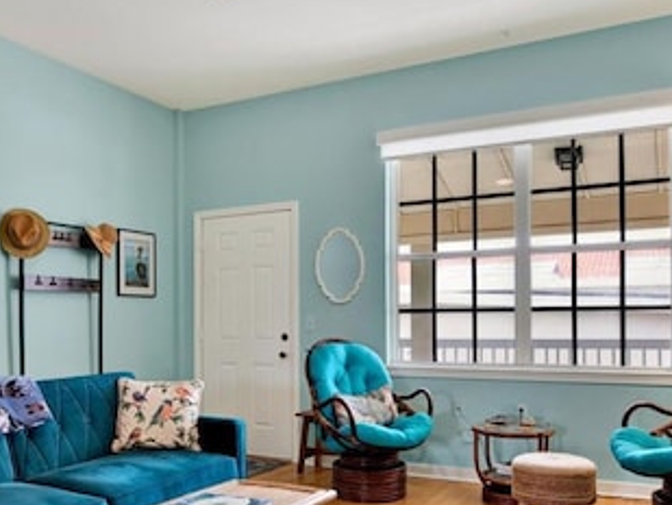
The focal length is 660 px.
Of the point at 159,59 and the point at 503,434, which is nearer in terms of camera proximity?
the point at 503,434

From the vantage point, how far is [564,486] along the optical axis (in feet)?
10.2

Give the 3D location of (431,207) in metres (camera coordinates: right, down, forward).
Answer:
(0.70, -0.31, 4.94)

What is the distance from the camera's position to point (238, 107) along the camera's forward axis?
566 cm

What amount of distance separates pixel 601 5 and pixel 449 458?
3.02m

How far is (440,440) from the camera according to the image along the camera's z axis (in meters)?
4.58

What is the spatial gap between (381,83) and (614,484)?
10.6 feet

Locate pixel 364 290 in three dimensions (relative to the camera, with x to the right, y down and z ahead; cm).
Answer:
(21, 30, 497)

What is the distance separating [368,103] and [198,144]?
1597mm

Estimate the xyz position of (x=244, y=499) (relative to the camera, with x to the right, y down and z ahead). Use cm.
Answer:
(-34, 91, 231)

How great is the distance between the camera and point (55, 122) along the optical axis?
186 inches

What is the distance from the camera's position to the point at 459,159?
4.87m

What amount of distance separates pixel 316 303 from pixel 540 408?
1834mm

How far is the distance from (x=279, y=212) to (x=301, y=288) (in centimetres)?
65

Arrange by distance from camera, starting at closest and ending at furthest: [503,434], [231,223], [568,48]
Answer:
1. [503,434]
2. [568,48]
3. [231,223]

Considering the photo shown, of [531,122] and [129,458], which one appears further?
[531,122]

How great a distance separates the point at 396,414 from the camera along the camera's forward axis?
14.3ft

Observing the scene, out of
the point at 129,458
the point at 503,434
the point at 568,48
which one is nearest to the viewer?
the point at 129,458

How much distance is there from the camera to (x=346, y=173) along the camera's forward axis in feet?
16.9

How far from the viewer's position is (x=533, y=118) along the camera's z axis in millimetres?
4536

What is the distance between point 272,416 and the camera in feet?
17.1

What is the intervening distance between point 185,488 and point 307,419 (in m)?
1.53

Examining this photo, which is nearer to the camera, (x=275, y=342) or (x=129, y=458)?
(x=129, y=458)
